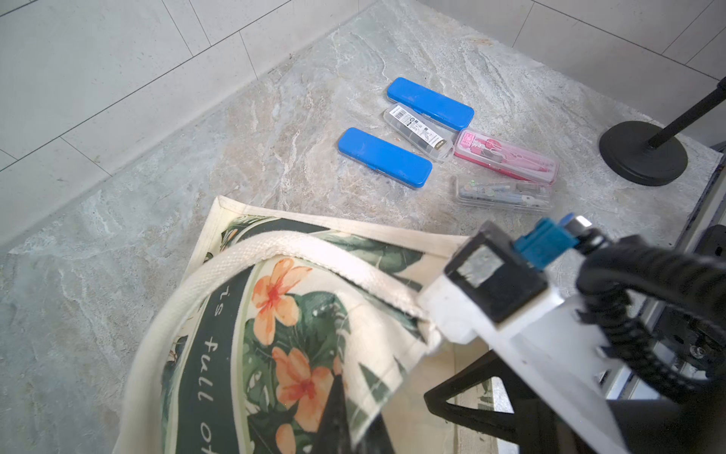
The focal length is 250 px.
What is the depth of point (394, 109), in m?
0.453
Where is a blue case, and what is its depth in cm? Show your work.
Location: (397, 163)
Opposite edges: (341, 137), (427, 177)
Size in pixels = sqrt((427 - 341)^2 + (177 - 137)^2) = 95 px
Real size ≈ 15.9 cm
Distance = focal length * real size / size in pixels = 250 * 15.9 / 95 = 41.8 cm
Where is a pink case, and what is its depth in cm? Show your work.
Location: (480, 148)
Opposite edges: (501, 172), (511, 143)
Size in pixels = sqrt((511 - 501)^2 + (172 - 143)^2) = 31 px
Real size ≈ 4.9 cm
Distance = focal length * real size / size in pixels = 250 * 4.9 / 31 = 39.5 cm
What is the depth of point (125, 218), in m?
0.399
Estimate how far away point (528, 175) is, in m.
0.393
